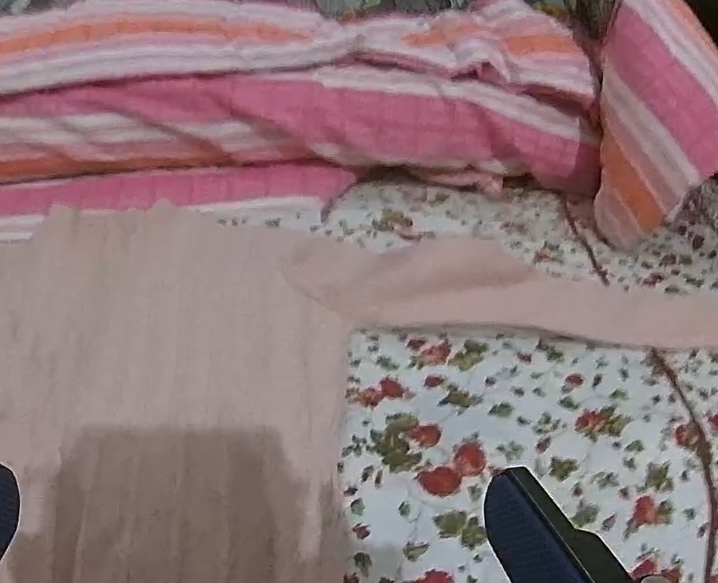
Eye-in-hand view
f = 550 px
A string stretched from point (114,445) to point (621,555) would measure 11.5 inches.
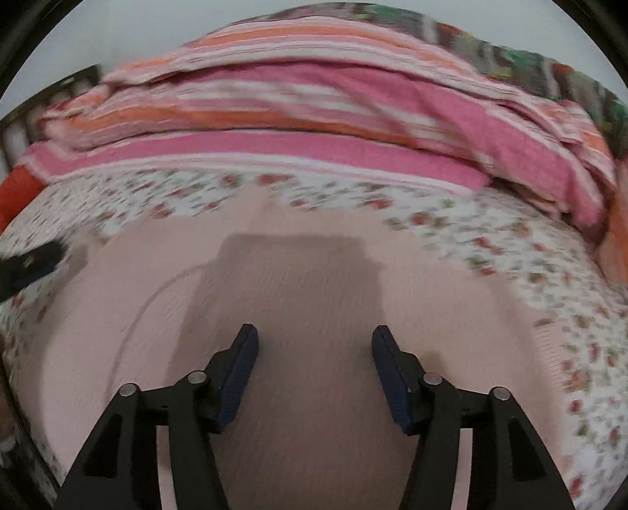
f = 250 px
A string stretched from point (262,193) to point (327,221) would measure 3.5 inches.
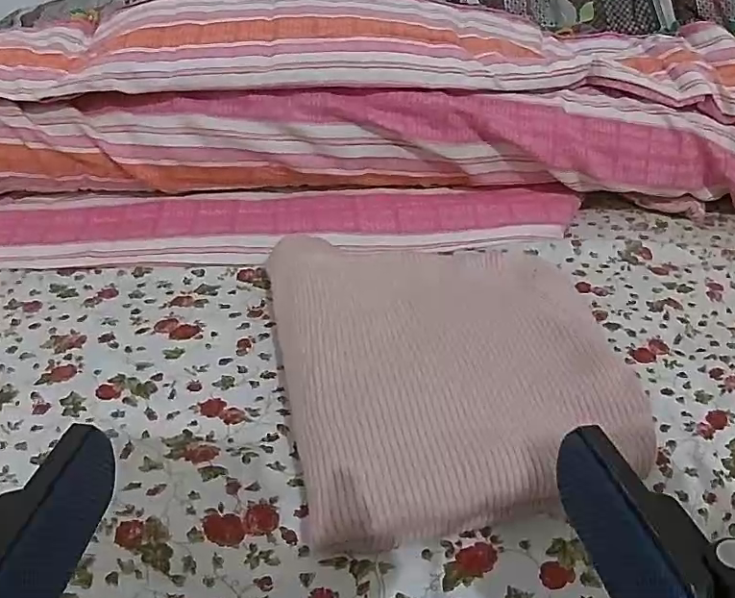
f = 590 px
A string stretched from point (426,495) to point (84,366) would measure 10.8 inches.
